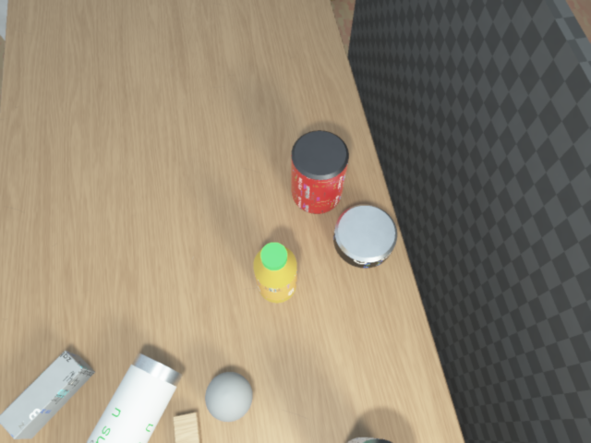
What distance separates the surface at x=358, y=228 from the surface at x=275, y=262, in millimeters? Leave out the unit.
156

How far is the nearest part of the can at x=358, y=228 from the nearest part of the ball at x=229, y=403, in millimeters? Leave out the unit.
202

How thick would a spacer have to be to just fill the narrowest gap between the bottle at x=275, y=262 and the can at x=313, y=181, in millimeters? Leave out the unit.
87

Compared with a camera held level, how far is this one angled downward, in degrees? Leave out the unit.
66

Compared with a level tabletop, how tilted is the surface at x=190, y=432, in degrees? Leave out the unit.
0

